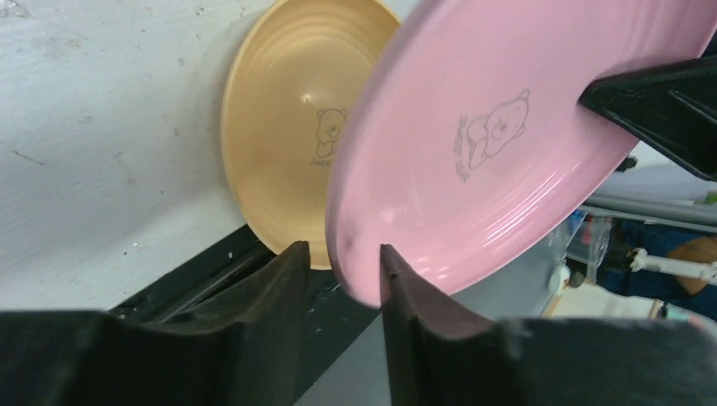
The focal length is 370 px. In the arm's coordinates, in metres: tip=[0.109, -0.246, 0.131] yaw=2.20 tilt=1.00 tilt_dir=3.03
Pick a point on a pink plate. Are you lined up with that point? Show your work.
Pink plate: pixel (473, 156)
Going straight down, the gripper lands at: (212, 205)
Gap right in the picture ≈ 0.068 m
Gap up in the picture ≈ 0.035 m
Picture right, in the arm's axes = (cos(yaw), sin(yaw)) = (cos(2.20), sin(2.20)) = (-0.589, 0.808)
Picture up, in the arm's axes = (-sin(yaw), cos(yaw)) = (-0.808, -0.589)
Move = gap right · picture right + gap up · picture up = 0.068 · (-0.589, 0.808) + 0.035 · (-0.808, -0.589) = (-0.068, 0.034) m
New position = tip + move = (0.109, -0.246) + (-0.068, 0.034) = (0.041, -0.212) m
Distance to move = √((-0.068)² + 0.034²) = 0.076 m
Lined up (within 0.02 m)? 0.076 ≥ 0.02, so no
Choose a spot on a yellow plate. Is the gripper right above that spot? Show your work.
Yellow plate: pixel (317, 40)
Going straight down, the gripper lands at: (212, 205)
Gap right in the picture ≈ 0.083 m
Gap up in the picture ≈ 0.109 m
Picture right, in the arm's axes = (cos(yaw), sin(yaw)) = (cos(2.20), sin(2.20)) = (-0.589, 0.808)
Picture up, in the arm's axes = (-sin(yaw), cos(yaw)) = (-0.808, -0.589)
Move = gap right · picture right + gap up · picture up = 0.083 · (-0.589, 0.808) + 0.109 · (-0.808, -0.589) = (-0.137, 0.003) m
New position = tip + move = (0.109, -0.246) + (-0.137, 0.003) = (-0.028, -0.243) m
Distance to move = √((-0.137)² + 0.003²) = 0.137 m
Lined up (within 0.02 m)? 0.137 ≥ 0.02, so no
